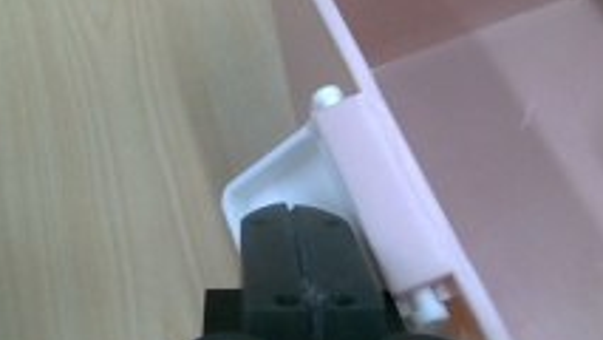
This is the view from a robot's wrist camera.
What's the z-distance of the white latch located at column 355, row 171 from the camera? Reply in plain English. Relative to the camera, the white latch located at column 355, row 171 sits at a depth of 102 mm.
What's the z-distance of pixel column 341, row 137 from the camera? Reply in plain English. Relative to the camera, pixel column 341, row 137 sits at a depth of 105 mm.
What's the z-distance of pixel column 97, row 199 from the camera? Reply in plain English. Relative to the camera, pixel column 97, row 199 sits at a depth of 242 mm.
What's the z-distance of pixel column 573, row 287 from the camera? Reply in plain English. Relative to the camera, pixel column 573, row 287 sits at a depth of 208 mm.
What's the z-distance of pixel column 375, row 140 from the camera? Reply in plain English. Relative to the camera, pixel column 375, row 140 sits at a depth of 101 mm.
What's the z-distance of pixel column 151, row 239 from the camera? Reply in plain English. Relative to the camera, pixel column 151, row 239 sits at a depth of 232 mm.
